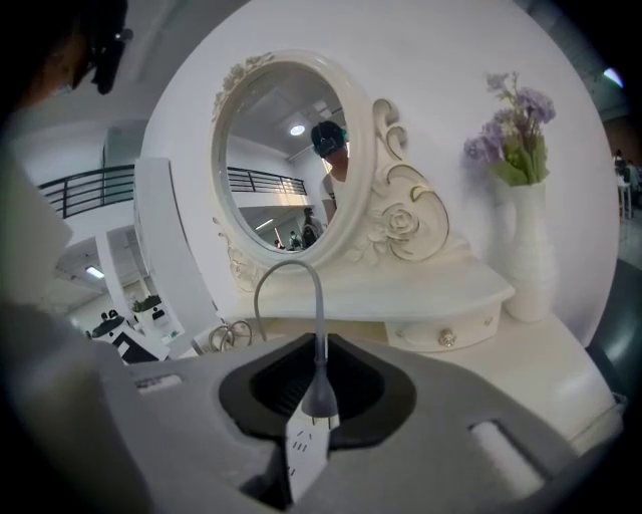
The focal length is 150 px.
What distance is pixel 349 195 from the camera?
0.896 feet

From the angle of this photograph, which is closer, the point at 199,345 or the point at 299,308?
the point at 299,308

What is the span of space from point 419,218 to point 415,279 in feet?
0.362

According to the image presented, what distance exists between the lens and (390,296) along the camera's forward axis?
22.9 centimetres

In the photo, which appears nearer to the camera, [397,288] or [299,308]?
[397,288]

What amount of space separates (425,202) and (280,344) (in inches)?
11.45

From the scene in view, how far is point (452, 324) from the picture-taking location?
0.153m

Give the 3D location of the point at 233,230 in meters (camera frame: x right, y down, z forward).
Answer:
(-0.298, -0.087, 0.457)

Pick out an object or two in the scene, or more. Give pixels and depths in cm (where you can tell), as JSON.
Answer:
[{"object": "grey plug", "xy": [319, 403]}, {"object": "oval mirror", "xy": [282, 162]}, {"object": "knob", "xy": [441, 338], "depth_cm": 16.4}, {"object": "white tag", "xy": [299, 453]}]

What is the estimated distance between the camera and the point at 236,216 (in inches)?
18.54

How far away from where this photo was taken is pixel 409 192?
9.25 inches

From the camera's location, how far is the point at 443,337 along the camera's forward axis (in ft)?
0.531

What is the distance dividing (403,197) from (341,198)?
0.117 m

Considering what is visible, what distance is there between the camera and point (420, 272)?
26.3 centimetres

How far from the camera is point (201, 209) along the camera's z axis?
1.875 feet

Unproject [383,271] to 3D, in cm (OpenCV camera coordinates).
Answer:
(12.5, 3.1, 30.0)

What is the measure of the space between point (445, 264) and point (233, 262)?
63.3 cm

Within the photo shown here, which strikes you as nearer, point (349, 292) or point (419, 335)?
point (419, 335)
